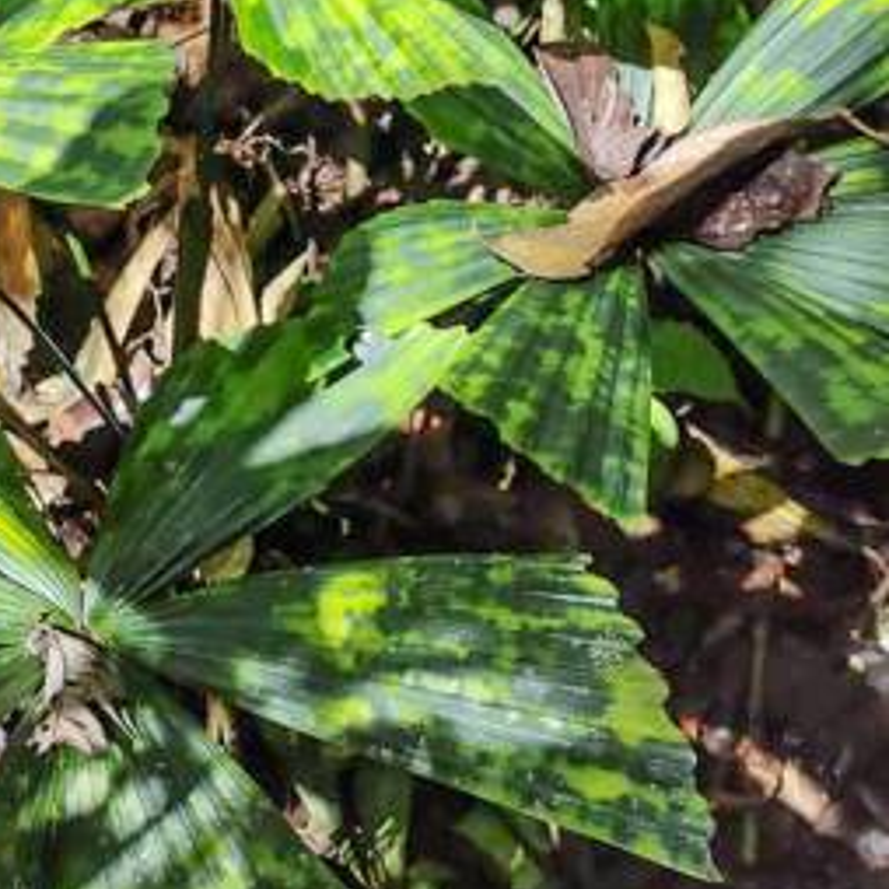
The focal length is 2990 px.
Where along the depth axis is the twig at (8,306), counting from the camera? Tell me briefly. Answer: The twig at (8,306) sits 1.385 metres from the camera.
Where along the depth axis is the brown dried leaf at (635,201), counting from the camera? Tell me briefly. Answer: The brown dried leaf at (635,201) sits 1.217 metres from the camera.
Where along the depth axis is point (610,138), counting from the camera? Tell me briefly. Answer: Point (610,138) sits 1.286 metres from the camera.
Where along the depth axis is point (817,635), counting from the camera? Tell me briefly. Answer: Point (817,635) sits 1.497 metres from the camera.
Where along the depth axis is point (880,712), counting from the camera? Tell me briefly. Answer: Point (880,712) sits 1.472 metres from the camera.
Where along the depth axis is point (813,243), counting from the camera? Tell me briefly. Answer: Point (813,243) sits 1.234 metres from the camera.
